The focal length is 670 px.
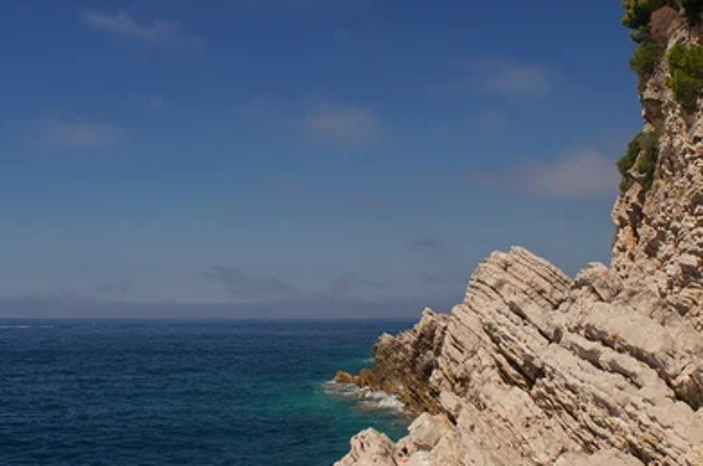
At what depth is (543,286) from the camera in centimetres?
4250

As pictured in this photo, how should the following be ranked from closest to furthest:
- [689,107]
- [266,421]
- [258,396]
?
[689,107] < [266,421] < [258,396]

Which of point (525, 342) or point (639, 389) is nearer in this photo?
point (639, 389)

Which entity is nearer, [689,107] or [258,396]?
[689,107]

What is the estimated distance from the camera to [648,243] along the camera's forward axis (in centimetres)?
4088

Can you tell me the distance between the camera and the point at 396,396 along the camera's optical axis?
7207 cm

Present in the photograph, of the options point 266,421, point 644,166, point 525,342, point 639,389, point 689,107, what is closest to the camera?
point 639,389

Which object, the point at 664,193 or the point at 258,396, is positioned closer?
the point at 664,193

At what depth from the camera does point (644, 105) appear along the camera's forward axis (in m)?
46.8

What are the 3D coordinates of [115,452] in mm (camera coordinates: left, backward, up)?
(17343, -48891, -16081)

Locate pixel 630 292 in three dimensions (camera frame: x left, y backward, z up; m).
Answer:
(-11.43, -28.95, -2.41)

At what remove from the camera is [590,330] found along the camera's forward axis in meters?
24.9

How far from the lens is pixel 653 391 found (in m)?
20.5

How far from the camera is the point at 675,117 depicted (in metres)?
38.2

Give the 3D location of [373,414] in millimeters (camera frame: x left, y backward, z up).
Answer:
(-1834, -62628, -16539)

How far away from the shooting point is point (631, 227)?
1876 inches

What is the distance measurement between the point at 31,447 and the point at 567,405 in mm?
41980

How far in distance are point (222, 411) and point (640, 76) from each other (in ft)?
152

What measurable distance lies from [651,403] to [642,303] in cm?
835

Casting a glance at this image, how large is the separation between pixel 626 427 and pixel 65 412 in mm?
56345

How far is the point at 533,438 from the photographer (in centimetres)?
2451

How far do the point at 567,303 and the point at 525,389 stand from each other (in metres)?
6.08

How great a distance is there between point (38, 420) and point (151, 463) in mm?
19622
